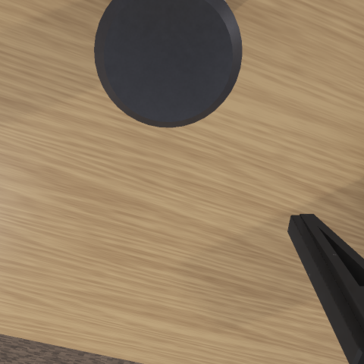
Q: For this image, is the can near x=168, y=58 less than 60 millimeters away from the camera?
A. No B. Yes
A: A
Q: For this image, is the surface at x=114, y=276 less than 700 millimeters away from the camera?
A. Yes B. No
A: A
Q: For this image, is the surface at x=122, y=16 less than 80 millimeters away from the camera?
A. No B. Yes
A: A
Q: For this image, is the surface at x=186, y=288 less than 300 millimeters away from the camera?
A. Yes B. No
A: B
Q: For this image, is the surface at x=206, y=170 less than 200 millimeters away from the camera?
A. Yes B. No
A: B
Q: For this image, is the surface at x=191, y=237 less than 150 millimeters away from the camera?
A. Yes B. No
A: B
